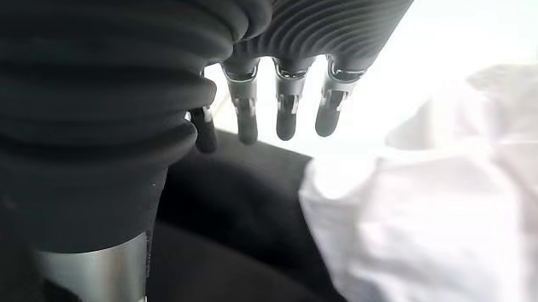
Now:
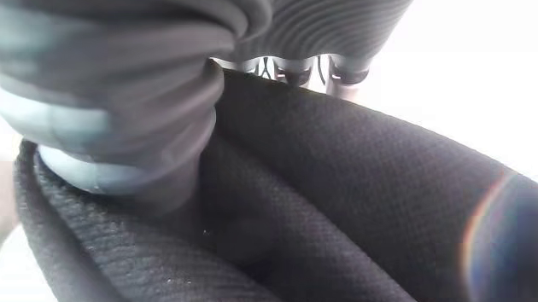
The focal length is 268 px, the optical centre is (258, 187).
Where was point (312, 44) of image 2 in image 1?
on the gripper
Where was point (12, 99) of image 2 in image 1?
out of view
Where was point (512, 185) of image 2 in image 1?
out of view
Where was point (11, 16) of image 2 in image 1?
out of view
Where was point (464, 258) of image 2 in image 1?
out of view
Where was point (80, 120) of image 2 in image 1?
out of view
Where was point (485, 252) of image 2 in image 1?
out of view
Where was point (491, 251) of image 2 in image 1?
out of view
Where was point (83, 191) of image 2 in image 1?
out of view
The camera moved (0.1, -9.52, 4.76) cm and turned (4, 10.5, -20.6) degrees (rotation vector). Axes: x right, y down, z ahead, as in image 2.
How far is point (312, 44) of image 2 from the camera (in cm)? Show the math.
Match in image 1: it moves with the camera, so can't triangulate
Estimated depth ~ 7.5 cm
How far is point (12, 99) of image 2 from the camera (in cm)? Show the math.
Match in image 1: out of view, so can't triangulate
Estimated depth ~ 4.6 cm
